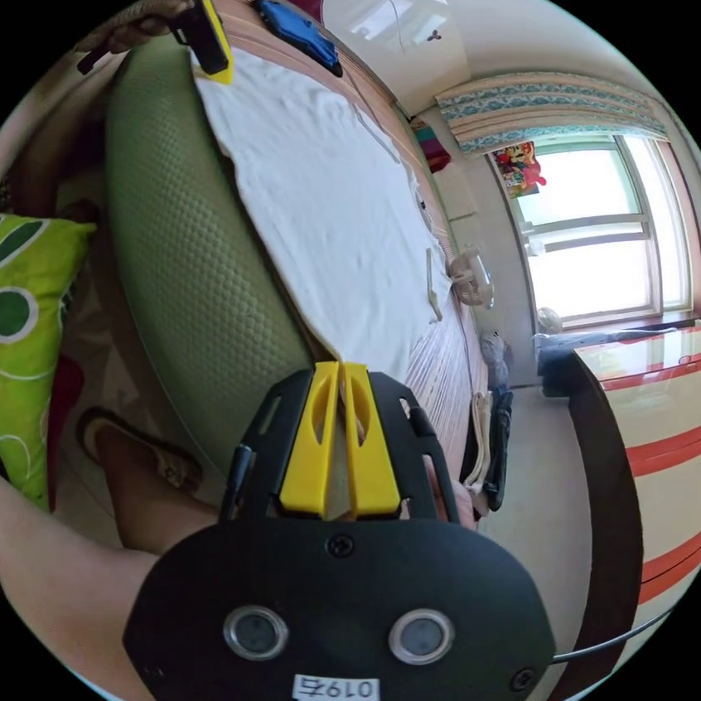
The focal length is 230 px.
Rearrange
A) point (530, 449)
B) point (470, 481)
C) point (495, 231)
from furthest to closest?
point (495, 231), point (530, 449), point (470, 481)

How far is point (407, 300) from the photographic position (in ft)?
1.811

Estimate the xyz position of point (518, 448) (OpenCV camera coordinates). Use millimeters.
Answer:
(1731, 969, 1888)

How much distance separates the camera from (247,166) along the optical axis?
0.763 feet

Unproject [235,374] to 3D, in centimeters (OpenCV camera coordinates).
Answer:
(-13.6, 2.8, 25.4)

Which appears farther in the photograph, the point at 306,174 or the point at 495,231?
the point at 495,231

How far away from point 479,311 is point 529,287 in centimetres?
66.6

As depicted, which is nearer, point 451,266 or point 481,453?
point 481,453

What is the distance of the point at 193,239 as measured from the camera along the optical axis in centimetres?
21.3

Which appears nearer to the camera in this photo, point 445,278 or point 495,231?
point 445,278

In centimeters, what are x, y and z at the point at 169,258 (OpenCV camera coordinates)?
(-21.3, -11.3, 21.3)

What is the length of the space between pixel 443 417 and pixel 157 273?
74.2 centimetres

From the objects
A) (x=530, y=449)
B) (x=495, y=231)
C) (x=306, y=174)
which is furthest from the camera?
(x=495, y=231)

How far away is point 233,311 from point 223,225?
0.105 metres

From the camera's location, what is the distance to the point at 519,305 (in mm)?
2251

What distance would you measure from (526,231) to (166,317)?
122.12 inches

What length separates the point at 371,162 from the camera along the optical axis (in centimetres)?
54.3

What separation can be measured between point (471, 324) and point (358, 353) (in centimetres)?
179.7

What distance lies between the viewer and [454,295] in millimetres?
1328

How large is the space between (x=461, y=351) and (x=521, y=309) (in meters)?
1.897

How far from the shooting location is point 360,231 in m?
0.437

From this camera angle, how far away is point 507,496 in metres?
1.501

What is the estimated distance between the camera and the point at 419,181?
125.8 centimetres
